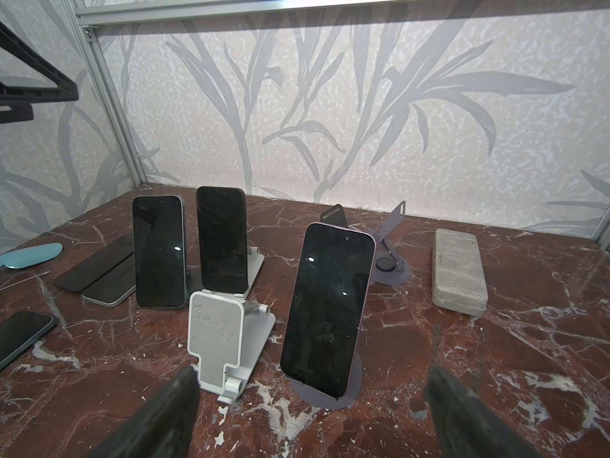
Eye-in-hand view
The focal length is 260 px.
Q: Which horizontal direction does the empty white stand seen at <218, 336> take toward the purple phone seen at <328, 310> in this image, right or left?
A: Right.
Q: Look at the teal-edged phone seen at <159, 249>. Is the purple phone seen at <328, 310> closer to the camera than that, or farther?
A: Closer.
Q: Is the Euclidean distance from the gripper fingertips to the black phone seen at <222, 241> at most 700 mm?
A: Yes.
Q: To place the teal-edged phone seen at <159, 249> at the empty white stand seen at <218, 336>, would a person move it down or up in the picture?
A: Down.
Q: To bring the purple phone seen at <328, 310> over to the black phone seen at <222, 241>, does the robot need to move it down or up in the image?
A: Up.
